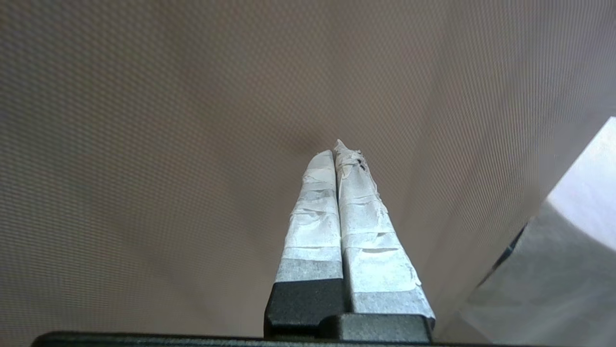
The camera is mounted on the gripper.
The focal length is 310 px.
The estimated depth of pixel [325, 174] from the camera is 119mm.
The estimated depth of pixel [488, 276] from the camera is 427mm.
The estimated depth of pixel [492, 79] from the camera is 195mm.
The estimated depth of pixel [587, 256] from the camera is 350mm.
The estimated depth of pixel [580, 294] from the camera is 378mm.
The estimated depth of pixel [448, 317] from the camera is 550mm.
